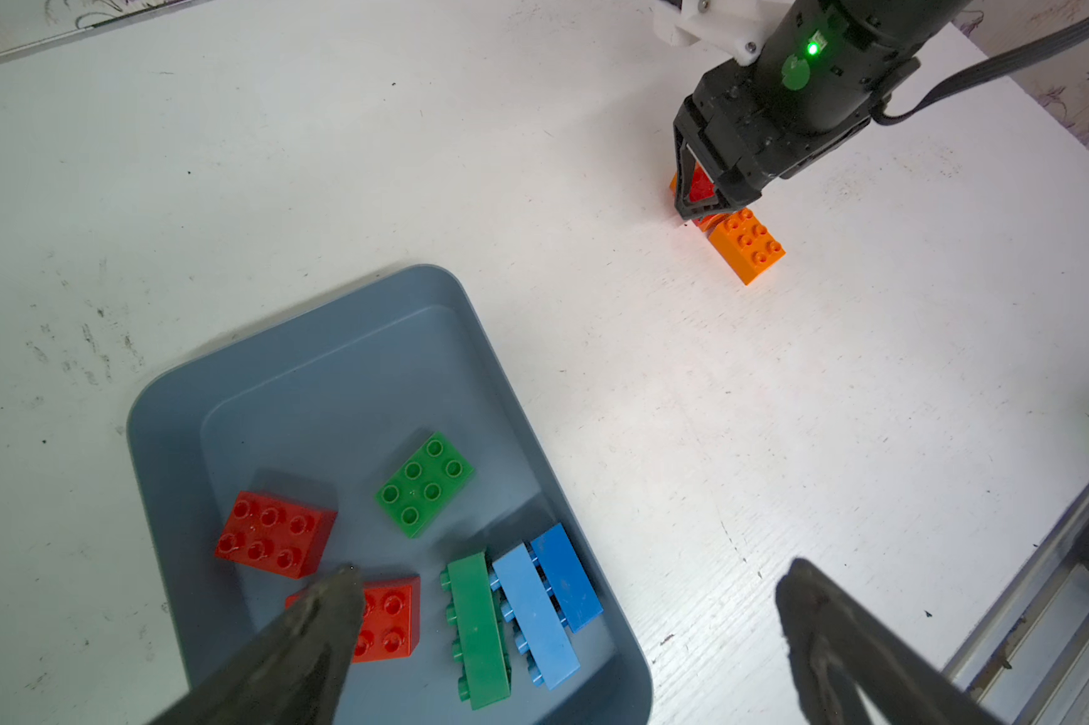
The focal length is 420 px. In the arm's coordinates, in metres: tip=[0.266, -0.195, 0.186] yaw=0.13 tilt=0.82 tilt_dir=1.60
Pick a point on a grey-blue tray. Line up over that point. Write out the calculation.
Grey-blue tray: at (174, 428)
Where the gripper would land: (546, 538)
Offset right in the picture ≈ -0.213 m
Offset up in the picture ≈ 0.055 m
Picture right, in the arm's axes = (cos(yaw), sin(yaw)) = (cos(0.13), sin(0.13)) = (0.992, 0.130)
Picture up, in the arm's axes = (-sin(yaw), cos(yaw)) = (-0.130, 0.992)
Move = offset right * picture right + offset up * picture up = -0.213 * (0.992, 0.130) + 0.055 * (-0.130, 0.992) = (-0.218, 0.027) m
New position = tip + move = (0.266, -0.195) + (-0.218, 0.027) = (0.048, -0.168) m
Distance to move = sqrt((-0.218)^2 + 0.027^2) = 0.220 m
Lined up before the move (within 0.02 m)? 0.220 >= 0.02, so no
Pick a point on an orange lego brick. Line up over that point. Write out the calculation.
Orange lego brick: at (747, 246)
Where the gripper would land: (546, 538)
Offset right in the picture ≈ 0.150 m
Offset up in the picture ≈ 0.188 m
Picture right, in the arm's axes = (cos(yaw), sin(yaw)) = (cos(0.13), sin(0.13)) = (0.992, 0.130)
Picture up, in the arm's axes = (-sin(yaw), cos(yaw)) = (-0.130, 0.992)
Move = offset right * picture right + offset up * picture up = 0.150 * (0.992, 0.130) + 0.188 * (-0.130, 0.992) = (0.124, 0.206) m
New position = tip + move = (0.266, -0.195) + (0.124, 0.206) = (0.390, 0.011) m
Distance to move = sqrt(0.124^2 + 0.206^2) = 0.240 m
Lined up before the move (within 0.02 m)? 0.240 >= 0.02, so no
